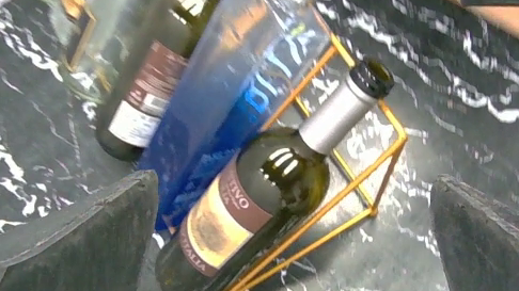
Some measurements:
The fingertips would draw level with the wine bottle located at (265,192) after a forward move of 0.091m.
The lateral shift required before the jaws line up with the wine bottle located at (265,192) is 0.021m to the left.
